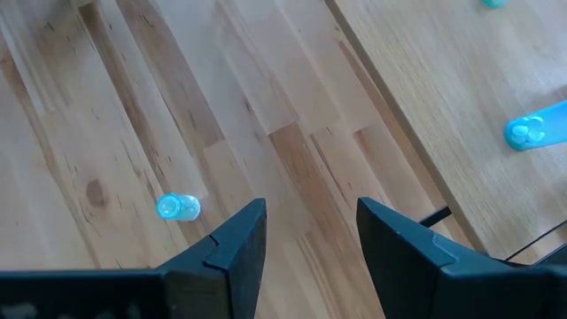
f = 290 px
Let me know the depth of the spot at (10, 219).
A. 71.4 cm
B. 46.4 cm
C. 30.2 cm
C.
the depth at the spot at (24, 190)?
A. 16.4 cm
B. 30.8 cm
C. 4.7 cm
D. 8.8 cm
B.
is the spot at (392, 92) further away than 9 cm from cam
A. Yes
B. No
A.
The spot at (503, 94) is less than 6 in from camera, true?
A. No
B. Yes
A.
